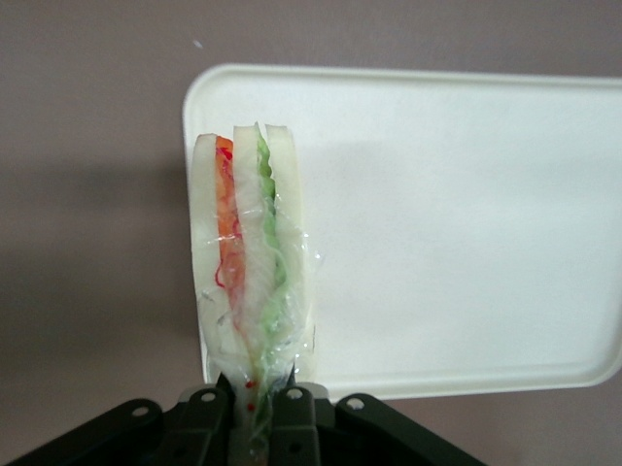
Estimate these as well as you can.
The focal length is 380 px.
Looking through the camera, the tray at (466, 214) is about 12 inches away.
Looking through the camera, the sandwich at (252, 262) is about 5 inches away.
Looking through the camera, the point at (316, 284) is about 12 inches away.
